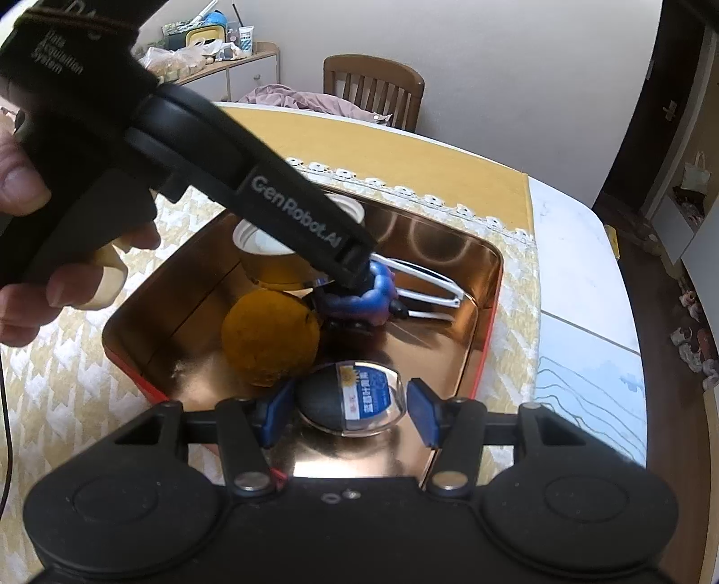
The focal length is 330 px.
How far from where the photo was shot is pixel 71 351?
0.197m

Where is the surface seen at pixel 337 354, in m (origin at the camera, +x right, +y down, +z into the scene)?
(-0.010, 0.030, 0.212)

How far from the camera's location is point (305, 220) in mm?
90

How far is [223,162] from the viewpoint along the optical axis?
71 mm

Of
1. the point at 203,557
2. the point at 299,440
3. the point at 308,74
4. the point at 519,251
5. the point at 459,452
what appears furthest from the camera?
the point at 308,74

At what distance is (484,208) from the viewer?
346mm

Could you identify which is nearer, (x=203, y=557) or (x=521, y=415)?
(x=203, y=557)

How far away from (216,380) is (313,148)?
1.097ft

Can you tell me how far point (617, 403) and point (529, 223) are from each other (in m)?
0.224

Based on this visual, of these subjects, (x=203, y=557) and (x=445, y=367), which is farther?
(x=445, y=367)

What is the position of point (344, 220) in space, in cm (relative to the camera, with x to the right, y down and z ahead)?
(-0.3, -2.6, 9.7)

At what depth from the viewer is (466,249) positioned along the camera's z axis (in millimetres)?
219

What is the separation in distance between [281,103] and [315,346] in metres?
0.990

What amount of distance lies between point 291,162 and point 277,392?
0.341 meters

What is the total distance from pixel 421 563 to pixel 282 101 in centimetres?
111.7

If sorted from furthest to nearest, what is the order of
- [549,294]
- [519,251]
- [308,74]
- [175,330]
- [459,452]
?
1. [308,74]
2. [519,251]
3. [549,294]
4. [175,330]
5. [459,452]

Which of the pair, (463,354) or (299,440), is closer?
(299,440)

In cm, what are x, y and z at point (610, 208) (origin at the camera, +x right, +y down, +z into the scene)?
(195.2, -75.2, 189.1)

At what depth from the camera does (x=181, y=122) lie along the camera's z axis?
61 mm

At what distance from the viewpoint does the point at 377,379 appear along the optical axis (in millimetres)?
144

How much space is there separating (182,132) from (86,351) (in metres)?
0.231

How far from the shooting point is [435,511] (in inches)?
1.95

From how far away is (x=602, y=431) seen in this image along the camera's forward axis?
0.622 feet
